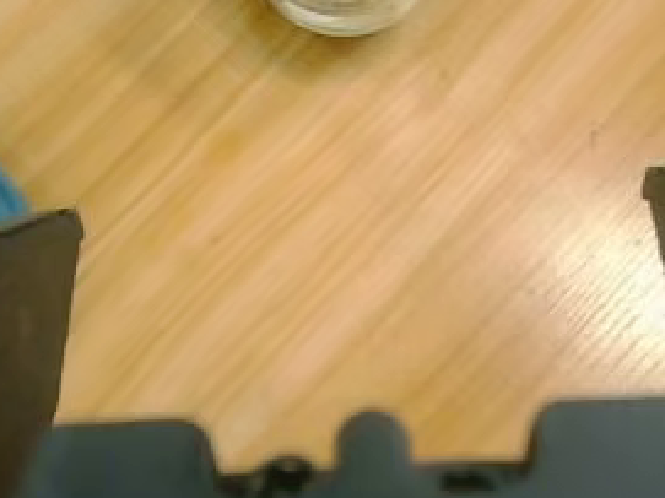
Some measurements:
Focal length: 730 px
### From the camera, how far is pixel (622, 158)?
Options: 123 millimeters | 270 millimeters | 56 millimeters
270 millimeters

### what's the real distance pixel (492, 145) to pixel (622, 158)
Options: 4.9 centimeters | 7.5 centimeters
4.9 centimeters

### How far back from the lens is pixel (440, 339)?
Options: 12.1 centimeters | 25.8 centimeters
25.8 centimeters

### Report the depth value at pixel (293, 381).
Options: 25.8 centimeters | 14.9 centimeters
25.8 centimeters

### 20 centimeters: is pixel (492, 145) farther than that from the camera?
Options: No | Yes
Yes

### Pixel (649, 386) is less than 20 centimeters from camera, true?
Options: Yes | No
No

